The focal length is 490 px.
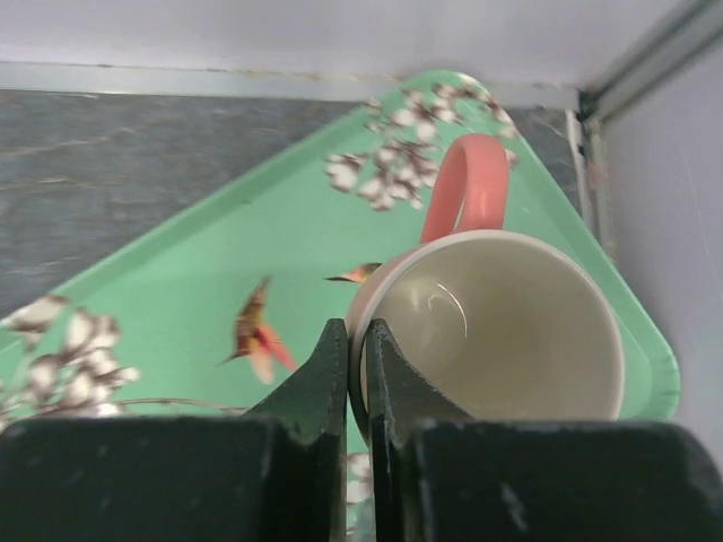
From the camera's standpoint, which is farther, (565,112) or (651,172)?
(565,112)

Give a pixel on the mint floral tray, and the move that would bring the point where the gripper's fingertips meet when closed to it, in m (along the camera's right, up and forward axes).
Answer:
(171, 283), offset (-0.128, 0.009, 0.179)

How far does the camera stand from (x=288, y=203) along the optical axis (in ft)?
1.134

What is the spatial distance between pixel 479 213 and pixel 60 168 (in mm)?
314

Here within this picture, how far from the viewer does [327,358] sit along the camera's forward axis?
0.107 metres

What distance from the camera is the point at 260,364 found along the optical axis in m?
0.327

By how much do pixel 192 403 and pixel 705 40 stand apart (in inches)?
15.95

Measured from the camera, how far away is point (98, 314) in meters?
0.320

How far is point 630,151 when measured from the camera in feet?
1.273

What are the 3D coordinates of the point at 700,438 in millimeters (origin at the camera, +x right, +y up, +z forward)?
(225, -111, 318)

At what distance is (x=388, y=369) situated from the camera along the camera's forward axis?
0.330ft

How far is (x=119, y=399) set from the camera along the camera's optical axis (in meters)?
0.314

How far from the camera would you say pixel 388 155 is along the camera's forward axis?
0.360 metres

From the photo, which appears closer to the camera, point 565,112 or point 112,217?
point 112,217

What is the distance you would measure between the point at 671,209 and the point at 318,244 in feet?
0.841

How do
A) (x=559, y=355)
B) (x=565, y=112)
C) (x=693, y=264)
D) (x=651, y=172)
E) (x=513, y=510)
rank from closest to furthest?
(x=513, y=510) → (x=559, y=355) → (x=693, y=264) → (x=651, y=172) → (x=565, y=112)

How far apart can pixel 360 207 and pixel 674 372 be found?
9.99 inches

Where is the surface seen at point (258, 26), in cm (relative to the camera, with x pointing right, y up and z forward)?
(-7.0, 16.5, 32.8)

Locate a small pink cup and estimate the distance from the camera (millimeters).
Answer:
[521,351], 167 millimeters
